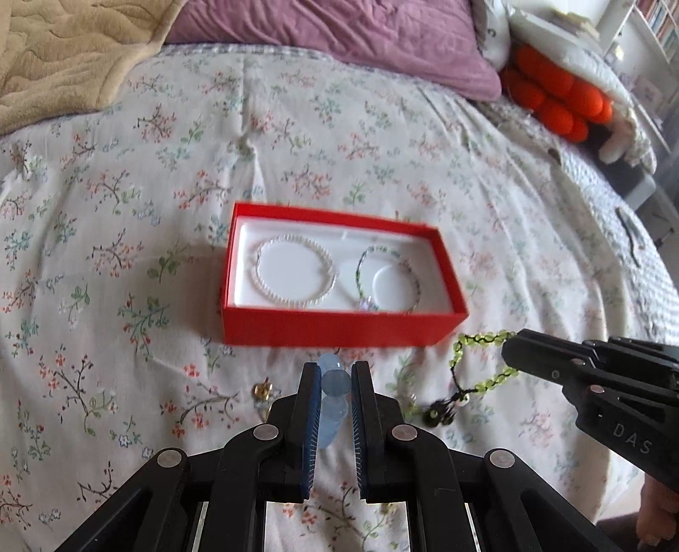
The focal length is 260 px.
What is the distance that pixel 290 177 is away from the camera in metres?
0.326

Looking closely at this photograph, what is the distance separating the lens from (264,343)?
0.732 feet

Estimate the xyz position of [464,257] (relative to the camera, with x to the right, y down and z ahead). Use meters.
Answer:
(0.146, -0.033, 0.343)

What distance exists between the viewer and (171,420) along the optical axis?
0.175 meters

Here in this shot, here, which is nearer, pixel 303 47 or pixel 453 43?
pixel 303 47

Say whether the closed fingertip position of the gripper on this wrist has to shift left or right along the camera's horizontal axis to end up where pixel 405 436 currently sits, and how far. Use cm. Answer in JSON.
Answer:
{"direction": "right", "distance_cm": 1.7}

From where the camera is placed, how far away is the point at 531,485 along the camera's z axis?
0.050 meters

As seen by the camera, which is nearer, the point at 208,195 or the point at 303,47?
the point at 208,195

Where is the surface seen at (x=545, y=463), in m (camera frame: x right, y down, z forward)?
(0.209, 0.180, 0.226)

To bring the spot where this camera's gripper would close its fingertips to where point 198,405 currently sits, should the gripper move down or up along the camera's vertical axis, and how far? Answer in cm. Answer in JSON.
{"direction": "down", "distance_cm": 4.8}

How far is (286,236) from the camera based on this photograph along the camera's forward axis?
24.2 cm

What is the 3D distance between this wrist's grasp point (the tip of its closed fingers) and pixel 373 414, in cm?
4.8

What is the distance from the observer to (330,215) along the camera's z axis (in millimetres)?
248

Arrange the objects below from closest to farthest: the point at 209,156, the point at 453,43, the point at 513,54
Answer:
the point at 209,156
the point at 453,43
the point at 513,54

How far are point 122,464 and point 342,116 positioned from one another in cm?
45.9

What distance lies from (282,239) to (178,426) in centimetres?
16.1

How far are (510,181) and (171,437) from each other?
58.0 cm

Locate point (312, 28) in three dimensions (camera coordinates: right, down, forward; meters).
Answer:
(-0.055, -0.521, 0.467)

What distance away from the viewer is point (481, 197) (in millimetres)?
413

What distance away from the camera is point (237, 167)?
0.309 metres

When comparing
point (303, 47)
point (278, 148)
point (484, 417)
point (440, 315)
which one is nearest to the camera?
point (440, 315)

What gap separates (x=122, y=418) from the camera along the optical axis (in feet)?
0.535

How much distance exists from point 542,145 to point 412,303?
584mm

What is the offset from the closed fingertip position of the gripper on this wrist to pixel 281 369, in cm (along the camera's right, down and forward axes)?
(-4.4, 2.8, 9.4)

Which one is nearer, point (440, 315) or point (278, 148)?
point (440, 315)

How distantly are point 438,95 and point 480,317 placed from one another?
1.524 ft

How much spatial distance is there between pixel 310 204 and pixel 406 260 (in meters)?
0.121
